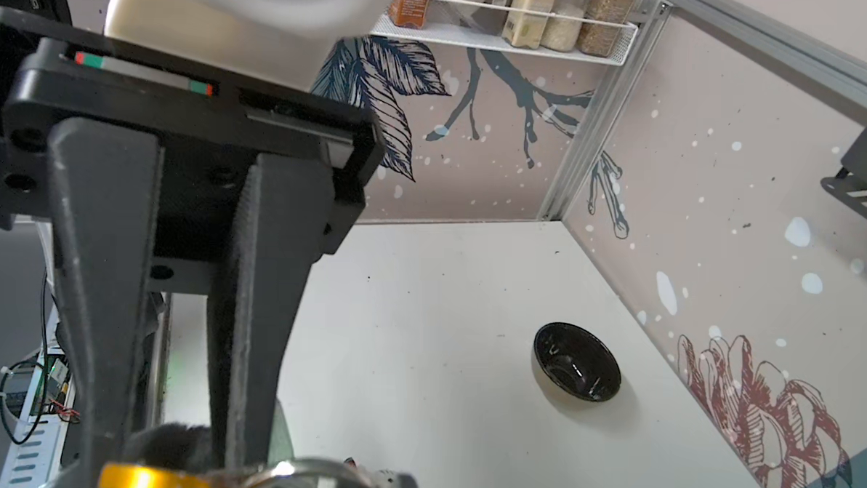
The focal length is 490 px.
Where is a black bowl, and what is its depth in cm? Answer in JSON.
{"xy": [573, 360], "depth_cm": 67.0}
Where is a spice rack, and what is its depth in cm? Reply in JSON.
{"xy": [442, 30], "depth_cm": 64.8}
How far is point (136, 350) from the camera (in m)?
0.099
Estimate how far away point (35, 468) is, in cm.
47.5
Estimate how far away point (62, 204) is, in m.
0.101
